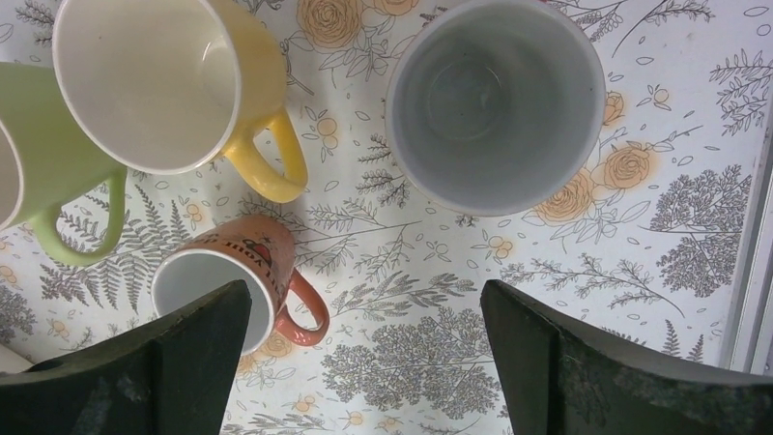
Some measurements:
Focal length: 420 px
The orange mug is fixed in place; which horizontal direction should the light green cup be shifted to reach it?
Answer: Right
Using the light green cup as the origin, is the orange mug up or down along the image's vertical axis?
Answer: Down
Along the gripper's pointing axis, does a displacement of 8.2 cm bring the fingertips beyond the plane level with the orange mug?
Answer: Yes
